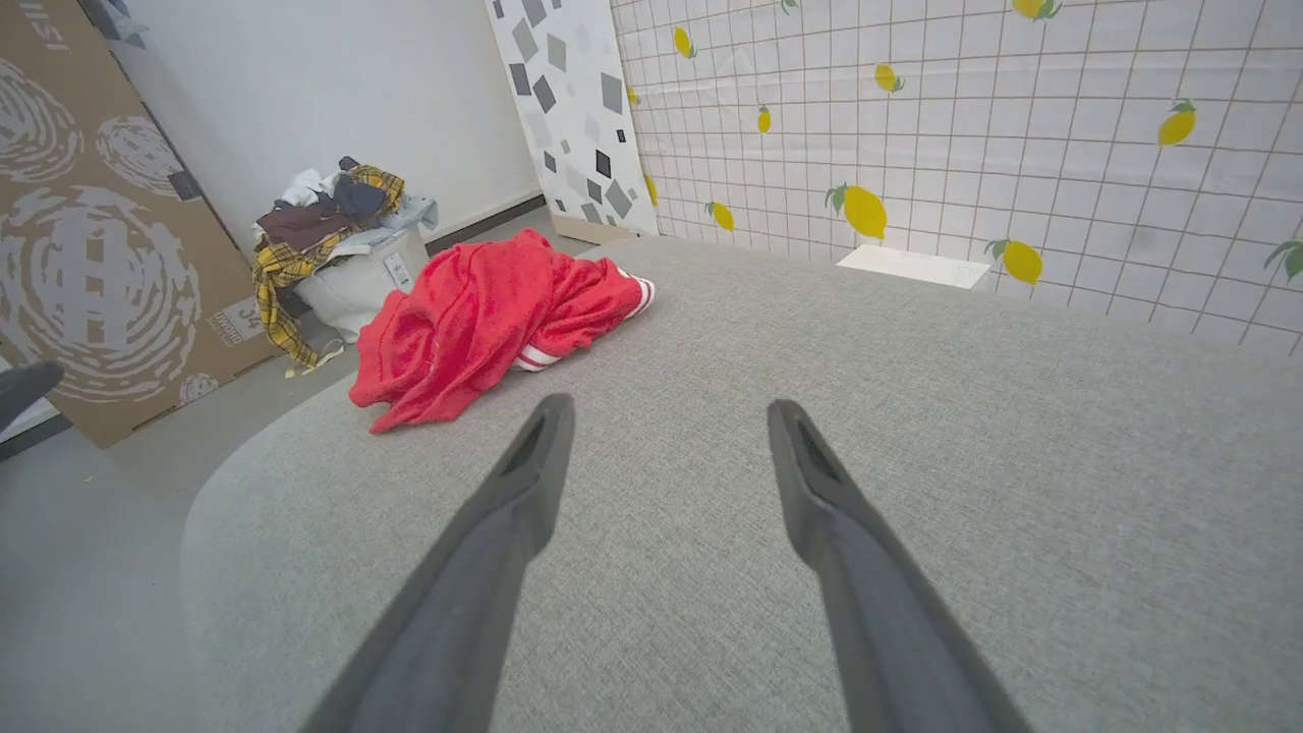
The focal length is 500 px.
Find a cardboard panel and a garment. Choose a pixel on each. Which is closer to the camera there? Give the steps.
Cardboard panel: pixel (93, 264), depth ≈ 120.6 cm
Garment: pixel (477, 322), depth ≈ 33.9 cm
Compare the depths: 33.9 < 120.6
Answer: garment
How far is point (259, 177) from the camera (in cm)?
156.2
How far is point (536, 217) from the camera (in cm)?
203.8
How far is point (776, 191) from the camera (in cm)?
101.8
